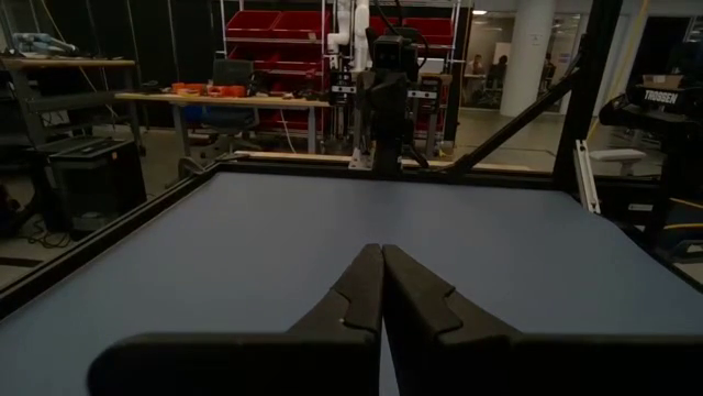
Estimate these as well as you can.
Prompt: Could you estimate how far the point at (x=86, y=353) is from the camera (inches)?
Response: 11.7 in

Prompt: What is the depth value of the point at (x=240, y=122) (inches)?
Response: 139.5 in

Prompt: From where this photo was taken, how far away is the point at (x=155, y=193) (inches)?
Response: 113.3 in

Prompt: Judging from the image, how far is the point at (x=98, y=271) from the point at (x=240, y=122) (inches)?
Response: 132.2 in

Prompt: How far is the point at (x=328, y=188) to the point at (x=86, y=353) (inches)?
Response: 18.0 in

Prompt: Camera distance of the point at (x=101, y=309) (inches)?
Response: 13.7 in

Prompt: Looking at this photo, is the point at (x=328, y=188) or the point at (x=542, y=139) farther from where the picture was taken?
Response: the point at (x=542, y=139)

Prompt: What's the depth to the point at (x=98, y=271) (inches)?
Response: 16.1 in

